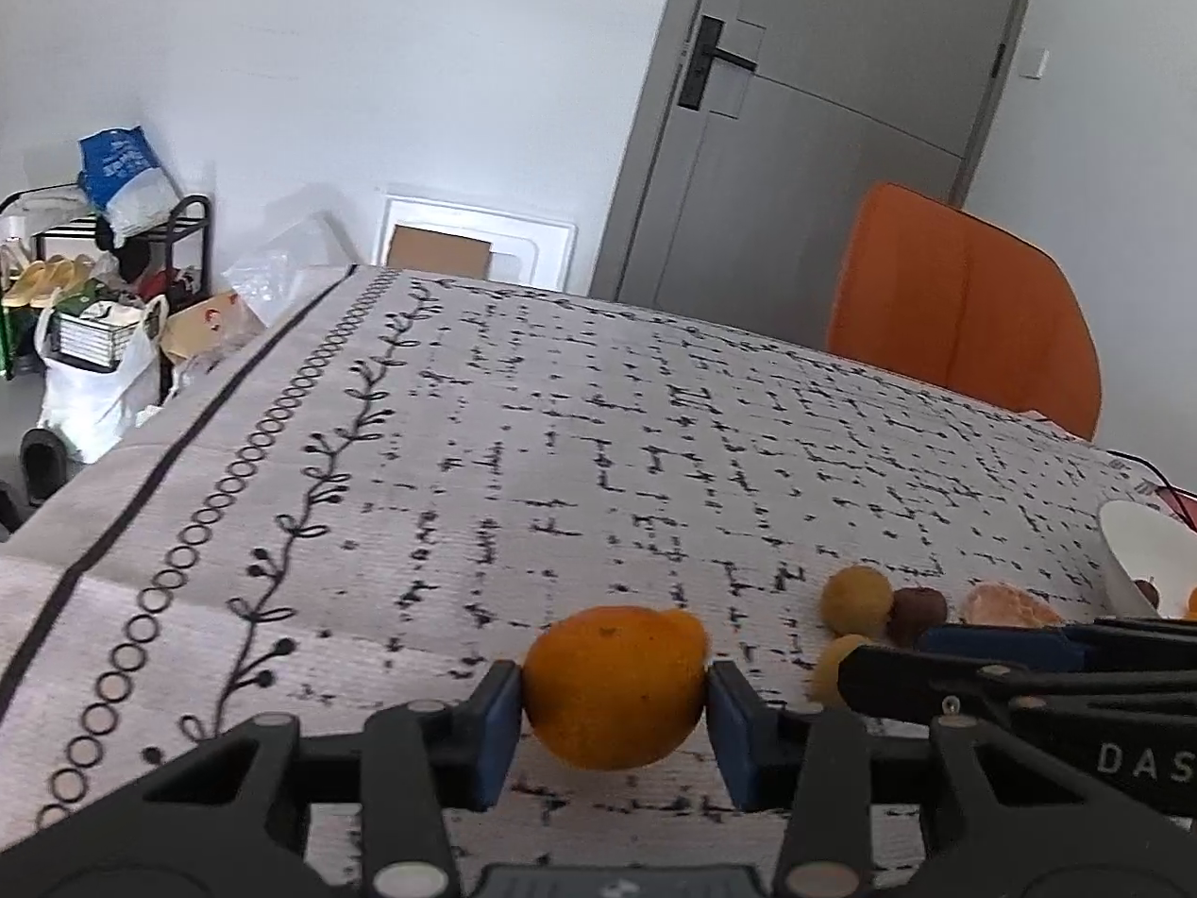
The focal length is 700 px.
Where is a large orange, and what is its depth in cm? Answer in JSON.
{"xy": [612, 678], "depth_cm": 13.9}
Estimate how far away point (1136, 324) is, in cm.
101.5
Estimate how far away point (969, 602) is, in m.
0.27
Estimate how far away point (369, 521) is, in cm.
22.6
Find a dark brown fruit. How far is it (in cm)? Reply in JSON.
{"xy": [920, 610], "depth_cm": 24.2}
